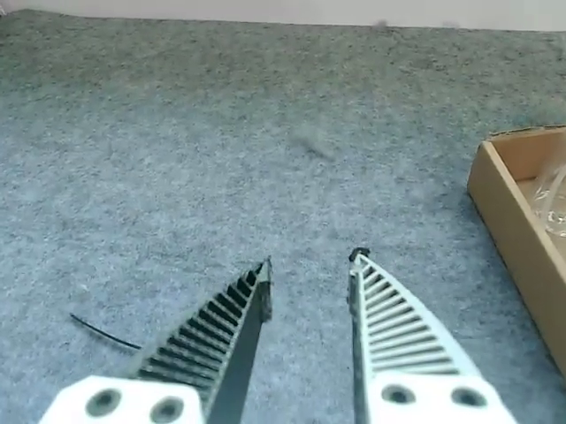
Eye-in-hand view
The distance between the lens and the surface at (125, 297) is 237 millimetres.
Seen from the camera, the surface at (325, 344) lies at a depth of 209 millimetres.
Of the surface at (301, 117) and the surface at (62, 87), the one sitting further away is the surface at (62, 87).
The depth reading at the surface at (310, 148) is 301 millimetres.
